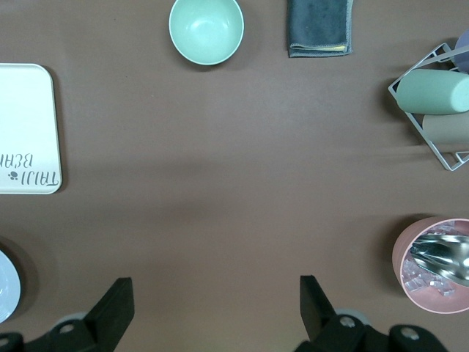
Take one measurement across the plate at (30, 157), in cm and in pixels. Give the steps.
Physical span: about 26.8 cm
Opposite edges: (30, 64), (30, 193)
Span in pixels = 193 - 64 = 129 px
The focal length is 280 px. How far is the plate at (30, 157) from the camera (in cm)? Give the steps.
Distance = focal length * physical span / span in pixels = 280 * 26.8 / 129 = 58.2 cm
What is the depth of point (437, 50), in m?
0.556
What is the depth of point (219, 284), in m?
0.650
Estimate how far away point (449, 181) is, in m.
0.604
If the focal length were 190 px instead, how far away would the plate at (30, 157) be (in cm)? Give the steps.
Distance = focal length * physical span / span in pixels = 190 * 26.8 / 129 = 39.5 cm
